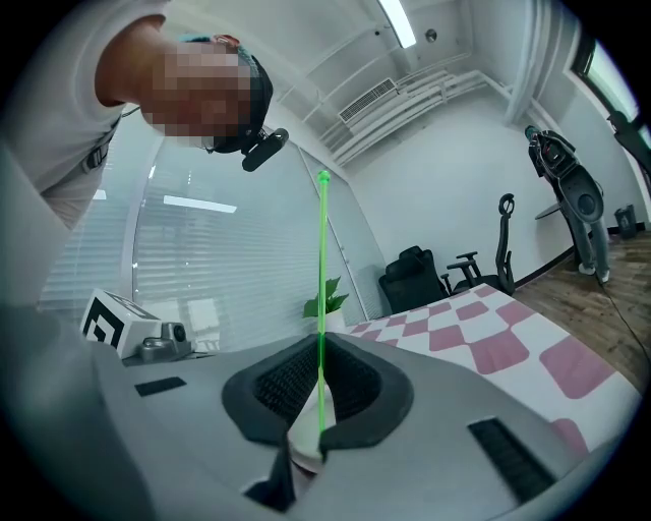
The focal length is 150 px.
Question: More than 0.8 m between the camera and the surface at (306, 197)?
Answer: Yes

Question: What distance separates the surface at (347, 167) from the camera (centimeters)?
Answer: Approximately 251.9 cm.

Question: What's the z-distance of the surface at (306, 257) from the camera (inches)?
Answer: It's 31.5 in away.

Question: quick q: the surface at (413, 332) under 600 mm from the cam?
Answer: Yes

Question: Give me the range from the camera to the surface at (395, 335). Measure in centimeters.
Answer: About 34.6 cm.

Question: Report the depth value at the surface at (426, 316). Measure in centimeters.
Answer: The depth is 35.8 cm.

